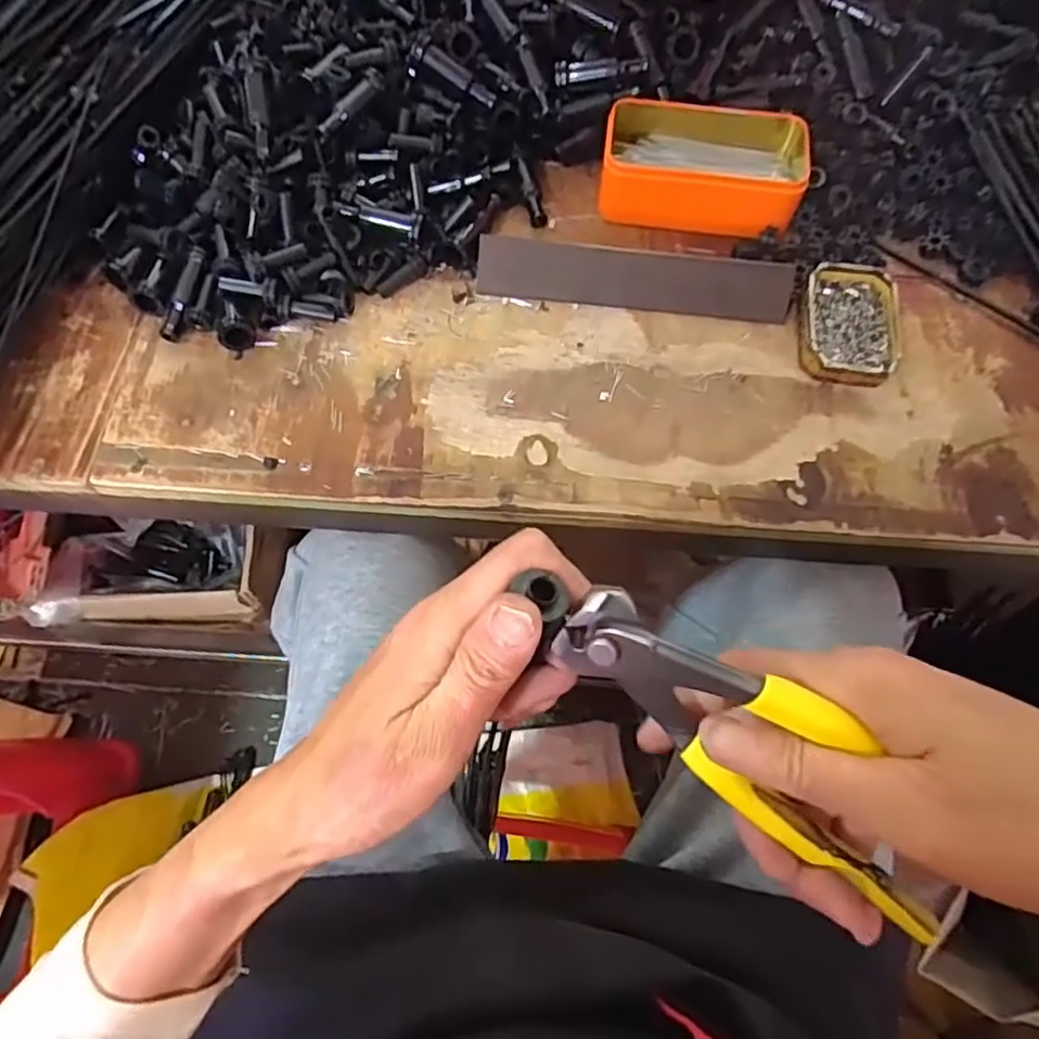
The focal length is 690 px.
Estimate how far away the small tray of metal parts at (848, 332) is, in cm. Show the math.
Endpoints: (848, 264), (848, 385)
Physical span ≈ 8.2 cm
Apparent span = 385 − 264 = 121 px
Depth = focal length × physical span ÷ apparent span = 690 × 8.2 ÷ 121 = 46.8 cm
